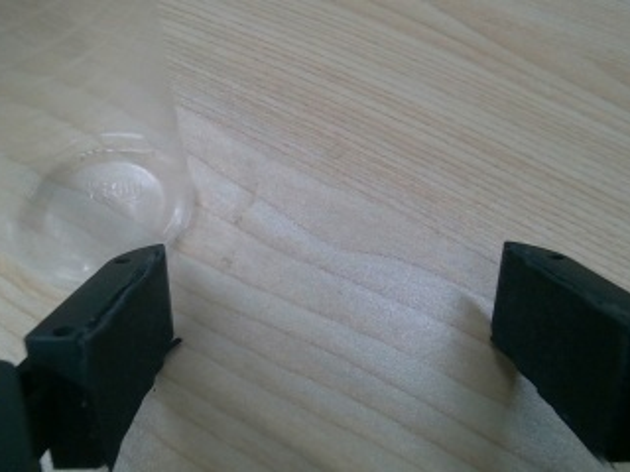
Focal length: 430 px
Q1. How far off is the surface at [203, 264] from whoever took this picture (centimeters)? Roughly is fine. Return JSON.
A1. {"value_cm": 11}

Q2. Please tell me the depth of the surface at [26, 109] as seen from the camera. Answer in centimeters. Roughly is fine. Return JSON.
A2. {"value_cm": 13}

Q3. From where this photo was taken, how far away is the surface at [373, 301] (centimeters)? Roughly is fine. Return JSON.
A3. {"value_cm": 11}

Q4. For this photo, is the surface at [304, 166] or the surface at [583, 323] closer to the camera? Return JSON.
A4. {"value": "surface at [583, 323]"}

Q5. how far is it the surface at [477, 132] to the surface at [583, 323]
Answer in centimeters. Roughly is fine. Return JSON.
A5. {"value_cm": 8}

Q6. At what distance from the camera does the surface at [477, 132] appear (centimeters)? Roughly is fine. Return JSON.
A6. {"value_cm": 14}

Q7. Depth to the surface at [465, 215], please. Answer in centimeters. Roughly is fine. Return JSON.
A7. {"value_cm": 12}

